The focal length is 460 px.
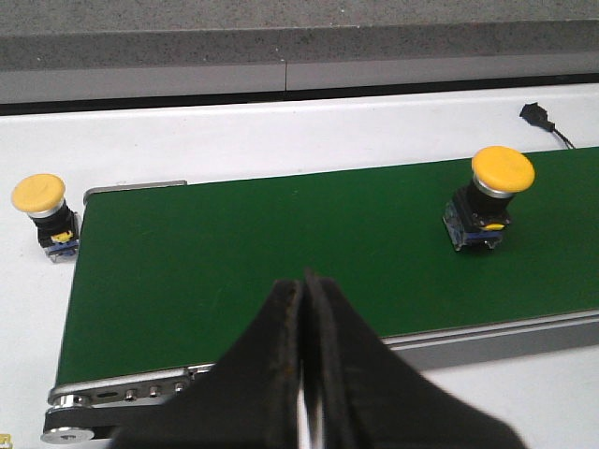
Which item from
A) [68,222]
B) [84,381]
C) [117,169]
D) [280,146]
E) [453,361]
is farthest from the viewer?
[280,146]

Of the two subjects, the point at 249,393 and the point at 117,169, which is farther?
the point at 117,169

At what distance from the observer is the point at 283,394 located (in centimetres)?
6.7

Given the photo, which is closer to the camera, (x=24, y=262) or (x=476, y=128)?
(x=24, y=262)

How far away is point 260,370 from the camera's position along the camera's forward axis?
0.240 feet

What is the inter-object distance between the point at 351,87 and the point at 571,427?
405 millimetres

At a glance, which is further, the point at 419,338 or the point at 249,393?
the point at 419,338

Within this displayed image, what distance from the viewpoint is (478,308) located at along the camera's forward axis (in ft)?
1.019

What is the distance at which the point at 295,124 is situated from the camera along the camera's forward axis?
0.529 metres

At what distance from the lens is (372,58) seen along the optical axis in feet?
1.723

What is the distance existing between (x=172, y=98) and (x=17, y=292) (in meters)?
0.269

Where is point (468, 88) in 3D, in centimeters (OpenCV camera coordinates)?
(21.3, -14.6, 58.5)

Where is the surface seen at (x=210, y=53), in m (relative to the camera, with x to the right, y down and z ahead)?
(-0.097, -0.161, 0.495)

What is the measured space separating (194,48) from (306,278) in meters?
0.418

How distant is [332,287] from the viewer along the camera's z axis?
11.0cm

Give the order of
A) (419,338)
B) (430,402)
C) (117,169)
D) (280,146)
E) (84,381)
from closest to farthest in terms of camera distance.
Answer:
(430,402) → (84,381) → (419,338) → (117,169) → (280,146)

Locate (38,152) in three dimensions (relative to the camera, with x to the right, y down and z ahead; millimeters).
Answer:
(-273, -54, 483)

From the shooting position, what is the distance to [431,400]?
0.215ft

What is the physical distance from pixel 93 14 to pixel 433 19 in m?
0.355

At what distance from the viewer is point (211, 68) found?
1.688 feet

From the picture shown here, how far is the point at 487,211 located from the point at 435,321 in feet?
0.271

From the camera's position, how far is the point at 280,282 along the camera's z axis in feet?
0.390

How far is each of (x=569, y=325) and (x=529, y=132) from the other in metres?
0.283
